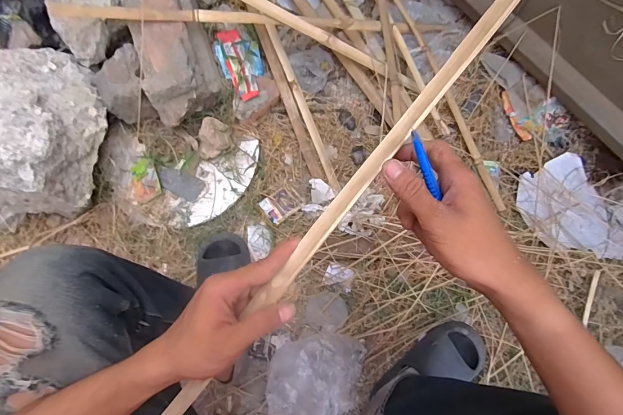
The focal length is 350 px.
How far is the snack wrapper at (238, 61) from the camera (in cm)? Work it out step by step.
Edges: (227, 30), (256, 97)
True size ≈ 18.7 cm
Size in pixels = √((256 − 227)² + (97 − 30)²) = 73 px
Depth = focal length × true size / size in pixels = 350 × 18.7 / 73 = 89.7 cm
